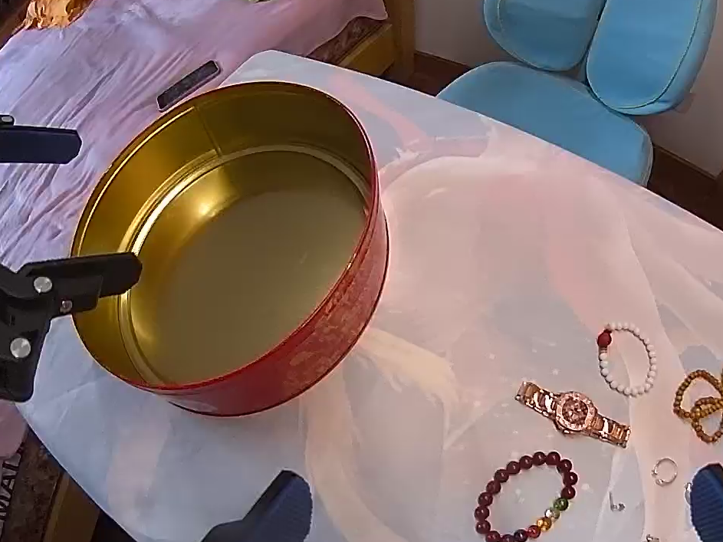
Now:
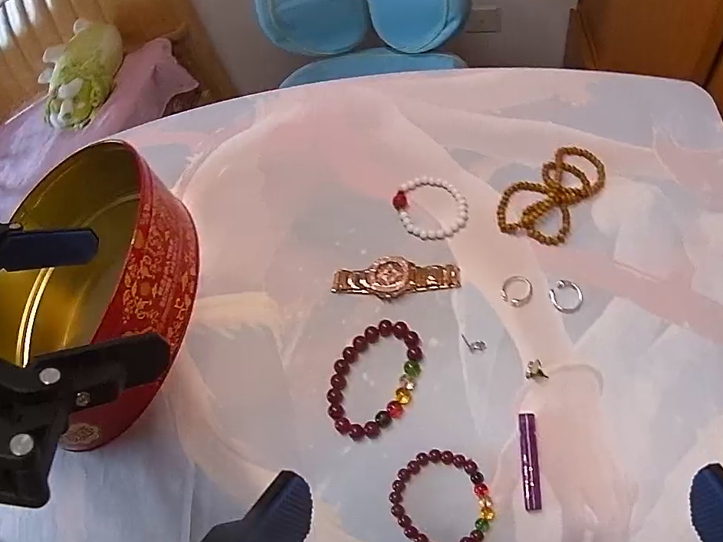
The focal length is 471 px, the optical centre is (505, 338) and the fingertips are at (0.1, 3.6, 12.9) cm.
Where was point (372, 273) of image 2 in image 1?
[560, 402]
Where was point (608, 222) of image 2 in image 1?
out of view
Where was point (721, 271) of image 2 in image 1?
out of view
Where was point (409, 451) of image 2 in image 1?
out of view
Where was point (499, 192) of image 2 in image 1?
[685, 371]
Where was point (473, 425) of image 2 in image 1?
out of view
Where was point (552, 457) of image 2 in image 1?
out of view
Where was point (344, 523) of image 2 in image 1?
out of view
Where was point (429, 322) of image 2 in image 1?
[589, 468]
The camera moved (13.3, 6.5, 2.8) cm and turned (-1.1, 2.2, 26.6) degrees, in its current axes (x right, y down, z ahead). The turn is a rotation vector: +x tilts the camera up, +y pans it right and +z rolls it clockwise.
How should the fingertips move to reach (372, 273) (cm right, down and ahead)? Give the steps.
Same point in image 1: (560, 402)
Lens distortion: small
Corrected for the turn = (560, 402) rotated by (1.1, -2.2, -26.6) degrees = (563, 366)
Shift in x = 563 - 372 = 191 px
Pixels from centre = 563 - 505 = 58 px
Depth = (focal length * move right - pixels from centre * move ahead) / shift = (471 * 13.3 - 58 * 2.8) / 191 = (6264.3 - 162.4) / 191 = 6101.9 / 191 = 31.9 cm
Right of the camera ~ -9.4 cm
Down from the camera ~ -4.6 cm
From the fingertips = (right, down, depth) - fingertips = (-9.4, -4.6, 31.9) - (0.1, 3.6, 12.9) = (-9.5, -8.2, 19.0) cm
Between the fingers? no
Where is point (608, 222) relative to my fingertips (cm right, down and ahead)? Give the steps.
Same point in image 1: out of view, so can't triangulate
Depth ~ 33.6 cm
Right of the camera ~ 7.6 cm
Down from the camera ~ -8.6 cm
From the fingertips = (right, down, depth) - fingertips = (7.6, -8.6, 33.6) - (0.1, 3.6, 12.9) = (7.5, -12.2, 20.7) cm
Between the fingers? no
